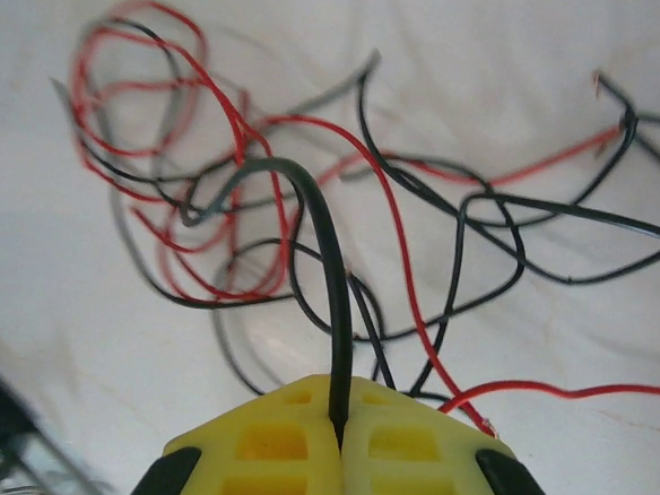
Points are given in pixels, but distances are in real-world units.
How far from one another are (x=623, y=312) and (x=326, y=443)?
0.592 ft

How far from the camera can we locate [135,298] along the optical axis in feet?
0.942

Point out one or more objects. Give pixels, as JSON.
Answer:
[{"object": "black cable", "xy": [326, 263]}]

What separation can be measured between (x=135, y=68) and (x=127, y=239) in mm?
111

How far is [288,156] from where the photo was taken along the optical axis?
0.247 meters

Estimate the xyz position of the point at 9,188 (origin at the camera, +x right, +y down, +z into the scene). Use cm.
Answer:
(-23.8, -4.4, 32.8)

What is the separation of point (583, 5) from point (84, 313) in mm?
339

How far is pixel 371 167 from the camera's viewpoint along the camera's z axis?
0.231 metres

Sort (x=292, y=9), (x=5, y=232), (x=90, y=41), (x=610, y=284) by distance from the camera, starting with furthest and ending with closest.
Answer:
(x=5, y=232) → (x=90, y=41) → (x=292, y=9) → (x=610, y=284)

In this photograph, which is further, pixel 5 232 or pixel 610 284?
pixel 5 232

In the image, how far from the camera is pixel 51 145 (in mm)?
312

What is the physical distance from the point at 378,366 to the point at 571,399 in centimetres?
9.0

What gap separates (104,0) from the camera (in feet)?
0.964

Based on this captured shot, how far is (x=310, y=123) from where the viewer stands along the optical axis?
24.2cm

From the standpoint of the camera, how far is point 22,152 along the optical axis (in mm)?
323

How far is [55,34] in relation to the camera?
310 millimetres

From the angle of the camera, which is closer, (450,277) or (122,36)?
(450,277)

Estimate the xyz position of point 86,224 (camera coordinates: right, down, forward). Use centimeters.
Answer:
(-16.6, -1.6, 30.1)
